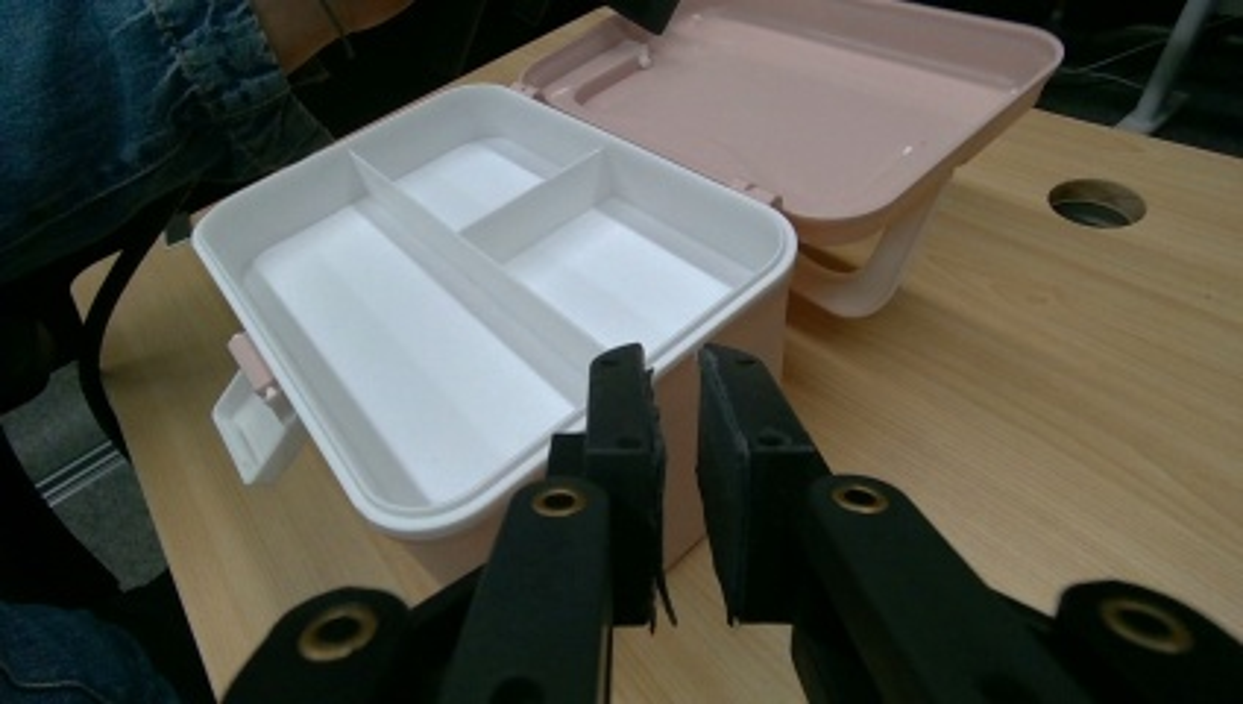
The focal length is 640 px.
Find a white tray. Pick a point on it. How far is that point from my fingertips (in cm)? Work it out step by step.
Where the fingertips would meet: pixel (670, 388), depth ~ 11.2 cm
White tray: pixel (470, 277), depth ~ 24.8 cm
Ahead = object depth - fingertip depth = 24.8 - 11.2 = 13.6 cm
Right of the fingertips ~ -6.7 cm
Down from the fingertips ~ -3.5 cm
Straight-line distance = sqrt(ahead**2 + right**2 + down**2) = sqrt(13.6**2 + (-6.7)**2 + (-3.5)**2) = 15.6 cm
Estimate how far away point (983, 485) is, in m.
0.274
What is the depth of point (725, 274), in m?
0.235
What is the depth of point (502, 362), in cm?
22.2
